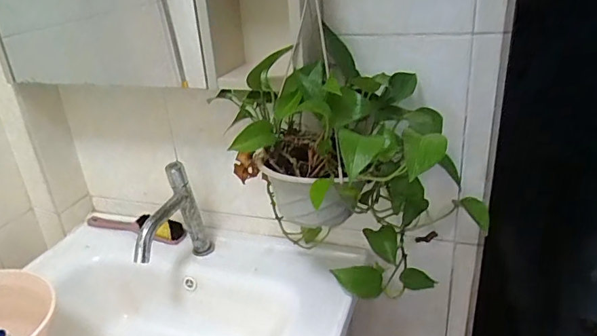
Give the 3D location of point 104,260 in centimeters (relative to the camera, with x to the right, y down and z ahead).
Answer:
(-36.2, 17.2, 86.0)

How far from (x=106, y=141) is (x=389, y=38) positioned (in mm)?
570

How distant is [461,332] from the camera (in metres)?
0.825

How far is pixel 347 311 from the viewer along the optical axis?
0.691m

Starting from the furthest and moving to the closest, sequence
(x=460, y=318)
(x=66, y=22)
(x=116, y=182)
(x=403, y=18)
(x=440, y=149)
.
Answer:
(x=66, y=22), (x=116, y=182), (x=460, y=318), (x=403, y=18), (x=440, y=149)

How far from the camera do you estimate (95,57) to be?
1124 millimetres

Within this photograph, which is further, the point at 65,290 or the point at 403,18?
the point at 65,290

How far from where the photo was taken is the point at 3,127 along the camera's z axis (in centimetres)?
84.1

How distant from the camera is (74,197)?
0.943 meters

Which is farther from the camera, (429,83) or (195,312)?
(195,312)

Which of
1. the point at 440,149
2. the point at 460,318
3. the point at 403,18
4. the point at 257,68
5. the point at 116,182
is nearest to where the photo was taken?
the point at 440,149

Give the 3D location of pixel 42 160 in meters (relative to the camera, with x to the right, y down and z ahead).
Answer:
(-0.479, -0.014, 0.864)

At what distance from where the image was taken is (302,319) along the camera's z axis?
71.3 centimetres

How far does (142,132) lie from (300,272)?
384 mm

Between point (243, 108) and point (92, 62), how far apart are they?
63.0 centimetres

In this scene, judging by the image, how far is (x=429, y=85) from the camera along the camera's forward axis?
69.9cm

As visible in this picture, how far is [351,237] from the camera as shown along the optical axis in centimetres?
83.7

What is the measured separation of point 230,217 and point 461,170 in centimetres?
44.5

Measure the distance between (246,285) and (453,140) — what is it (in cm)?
42.2

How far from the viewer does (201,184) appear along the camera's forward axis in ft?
2.868

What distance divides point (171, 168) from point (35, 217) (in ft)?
1.192

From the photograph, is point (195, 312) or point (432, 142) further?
point (195, 312)

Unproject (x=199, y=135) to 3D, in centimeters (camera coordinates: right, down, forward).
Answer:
(-18.5, -6.1, 85.7)
